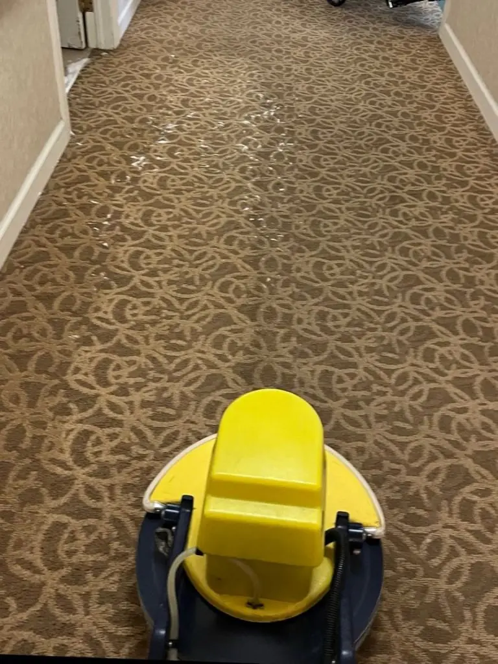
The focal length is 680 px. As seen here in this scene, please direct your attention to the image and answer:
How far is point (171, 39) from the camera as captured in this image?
10.2ft

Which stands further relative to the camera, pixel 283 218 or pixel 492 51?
pixel 492 51

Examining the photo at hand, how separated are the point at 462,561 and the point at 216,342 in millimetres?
725

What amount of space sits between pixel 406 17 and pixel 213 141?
1729mm

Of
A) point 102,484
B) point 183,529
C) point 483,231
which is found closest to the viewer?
point 183,529

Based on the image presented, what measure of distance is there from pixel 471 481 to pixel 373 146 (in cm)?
143

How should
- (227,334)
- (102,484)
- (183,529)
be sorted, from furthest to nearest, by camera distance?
1. (227,334)
2. (102,484)
3. (183,529)

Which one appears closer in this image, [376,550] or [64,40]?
[376,550]

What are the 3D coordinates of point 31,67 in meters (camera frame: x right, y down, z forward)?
(-0.62, -0.75, 1.93)

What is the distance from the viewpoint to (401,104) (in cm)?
270

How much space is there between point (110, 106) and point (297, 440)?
2009mm

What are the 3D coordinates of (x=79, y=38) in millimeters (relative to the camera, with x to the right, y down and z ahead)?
(-724, -1253, 2914)

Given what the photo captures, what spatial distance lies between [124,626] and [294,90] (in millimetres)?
2245

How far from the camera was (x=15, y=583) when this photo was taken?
1.15m

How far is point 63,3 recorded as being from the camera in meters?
2.82

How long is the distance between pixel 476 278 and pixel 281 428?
1128 mm

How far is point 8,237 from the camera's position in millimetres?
1823

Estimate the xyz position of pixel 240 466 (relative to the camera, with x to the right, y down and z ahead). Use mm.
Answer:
(-11, 173, 877)

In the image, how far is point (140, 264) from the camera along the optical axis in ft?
6.05

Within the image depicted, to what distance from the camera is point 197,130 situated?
246cm

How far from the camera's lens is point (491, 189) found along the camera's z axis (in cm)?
223

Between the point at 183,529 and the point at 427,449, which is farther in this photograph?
the point at 427,449

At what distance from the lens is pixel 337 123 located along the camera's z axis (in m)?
2.56
